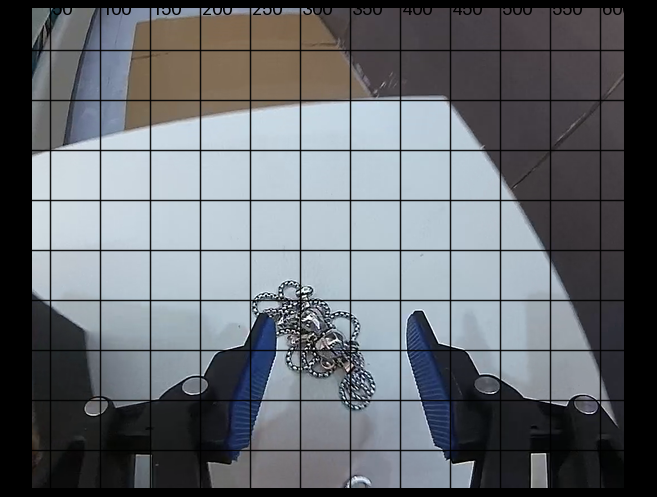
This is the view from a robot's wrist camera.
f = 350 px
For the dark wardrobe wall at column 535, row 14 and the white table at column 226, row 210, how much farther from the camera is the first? 257 mm.
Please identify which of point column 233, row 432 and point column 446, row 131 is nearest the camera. Point column 233, row 432.
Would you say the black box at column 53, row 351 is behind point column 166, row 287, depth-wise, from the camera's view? No.
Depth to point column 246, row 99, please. 826 mm.
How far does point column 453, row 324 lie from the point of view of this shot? 183 mm.
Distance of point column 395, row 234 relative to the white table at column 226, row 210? 97 mm.
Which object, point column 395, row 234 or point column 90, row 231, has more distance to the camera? Point column 395, row 234.
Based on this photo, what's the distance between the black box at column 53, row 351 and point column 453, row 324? 191 mm.
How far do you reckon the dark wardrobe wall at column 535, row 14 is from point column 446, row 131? 470 mm.
